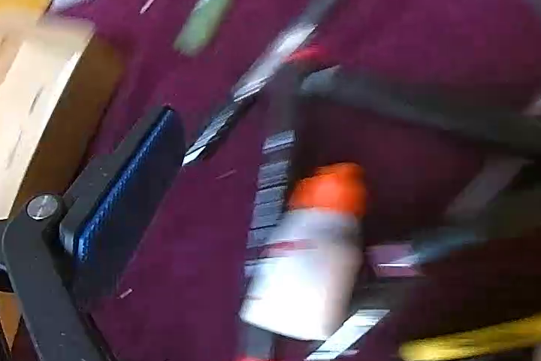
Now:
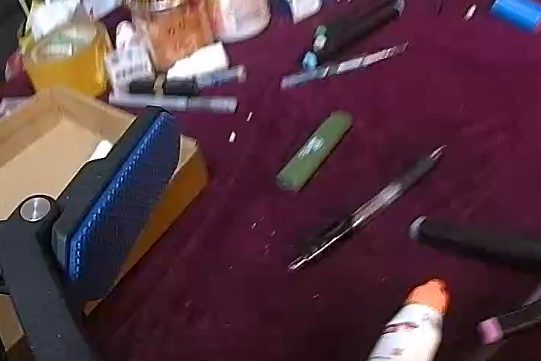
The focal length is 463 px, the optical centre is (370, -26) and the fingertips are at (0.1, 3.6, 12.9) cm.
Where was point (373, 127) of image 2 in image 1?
out of view
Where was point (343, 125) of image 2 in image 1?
out of view
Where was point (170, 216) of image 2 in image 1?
[90, 119]
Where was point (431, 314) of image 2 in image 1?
[337, 221]
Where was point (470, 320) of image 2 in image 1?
[398, 224]
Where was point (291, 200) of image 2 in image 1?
[194, 66]
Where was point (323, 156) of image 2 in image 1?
out of view
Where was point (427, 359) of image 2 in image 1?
[334, 290]
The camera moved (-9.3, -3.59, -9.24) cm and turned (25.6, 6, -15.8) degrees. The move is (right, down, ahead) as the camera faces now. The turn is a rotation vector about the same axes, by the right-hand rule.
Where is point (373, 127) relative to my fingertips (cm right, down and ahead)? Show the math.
In image 1: out of view, so can't triangulate
Depth by eye ~ 35.7 cm
Right of the camera ~ 0.2 cm
Down from the camera ~ 12.2 cm
From the fingertips = (right, down, depth) - fingertips = (0.2, 12.2, 35.7) - (0.1, 3.6, 12.9) = (0.1, 8.6, 22.8) cm
Is that point where the fingertips would close? no
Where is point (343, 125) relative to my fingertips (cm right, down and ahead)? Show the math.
In image 1: out of view, so can't triangulate
Depth by eye ~ 34.7 cm
Right of the camera ~ -2.1 cm
Down from the camera ~ 11.8 cm
From the fingertips = (right, down, depth) - fingertips = (-2.1, 11.8, 34.7) - (0.1, 3.6, 12.9) = (-2.2, 8.2, 21.8) cm
Is that point where the fingertips would close? no
